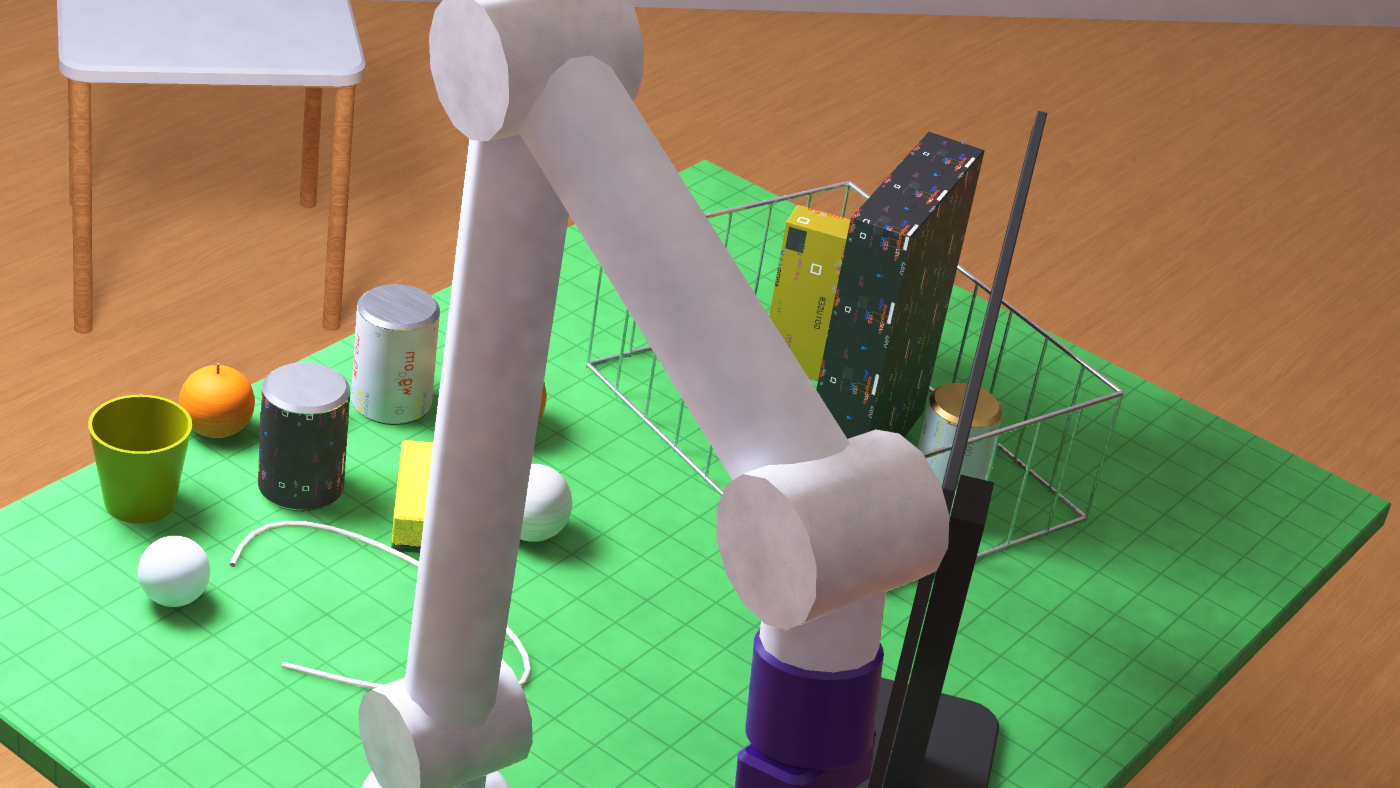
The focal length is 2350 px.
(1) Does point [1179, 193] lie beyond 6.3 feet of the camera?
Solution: Yes
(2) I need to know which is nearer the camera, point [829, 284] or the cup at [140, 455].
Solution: The cup at [140, 455]
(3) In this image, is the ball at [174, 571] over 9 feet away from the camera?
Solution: No
